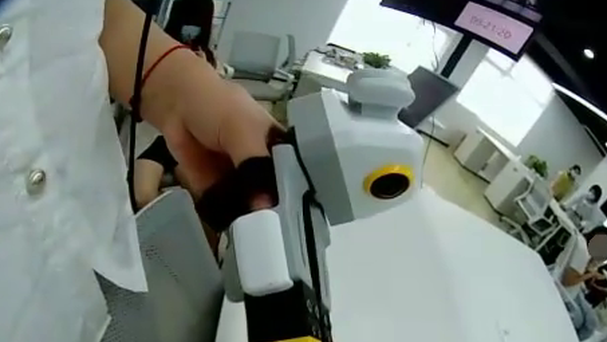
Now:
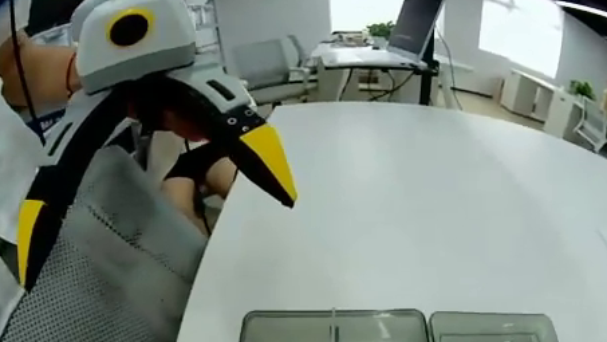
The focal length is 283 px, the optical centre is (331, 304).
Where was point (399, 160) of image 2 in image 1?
[367, 241]
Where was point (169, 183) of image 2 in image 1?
[142, 164]
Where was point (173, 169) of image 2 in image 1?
[148, 150]
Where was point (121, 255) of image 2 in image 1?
[175, 292]
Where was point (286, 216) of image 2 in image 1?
hidden
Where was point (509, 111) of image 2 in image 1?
[460, 165]
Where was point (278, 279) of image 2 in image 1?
hidden
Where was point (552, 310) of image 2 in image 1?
out of view
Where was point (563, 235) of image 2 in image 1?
[467, 324]
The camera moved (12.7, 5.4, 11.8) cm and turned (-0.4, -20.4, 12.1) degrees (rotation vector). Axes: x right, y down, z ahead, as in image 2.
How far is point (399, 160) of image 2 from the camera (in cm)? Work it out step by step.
Same point in image 1: (367, 241)
Lens distortion: too large to triangulate
Depth ≈ 37.6 cm
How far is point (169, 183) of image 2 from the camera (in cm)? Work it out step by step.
Same point in image 1: (142, 164)
Lens distortion: too large to triangulate
Depth ≈ 84.6 cm
